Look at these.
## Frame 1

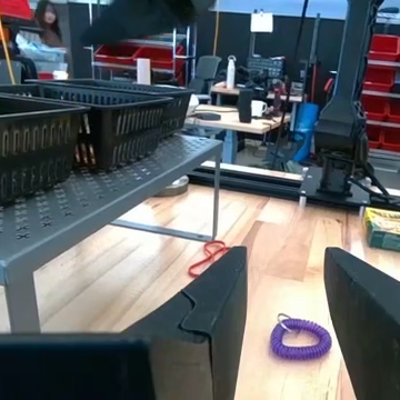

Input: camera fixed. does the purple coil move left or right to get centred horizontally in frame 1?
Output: left
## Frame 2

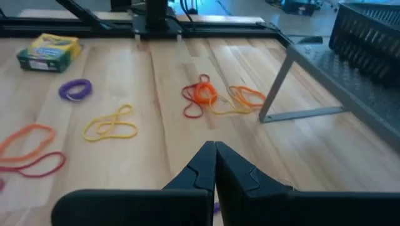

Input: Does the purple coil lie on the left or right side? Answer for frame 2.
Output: left
